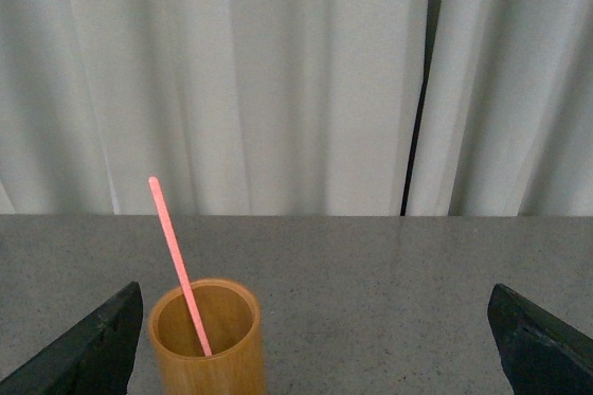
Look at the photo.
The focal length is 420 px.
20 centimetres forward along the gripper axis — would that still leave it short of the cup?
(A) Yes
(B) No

B

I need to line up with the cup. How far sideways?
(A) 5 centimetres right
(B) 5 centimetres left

B

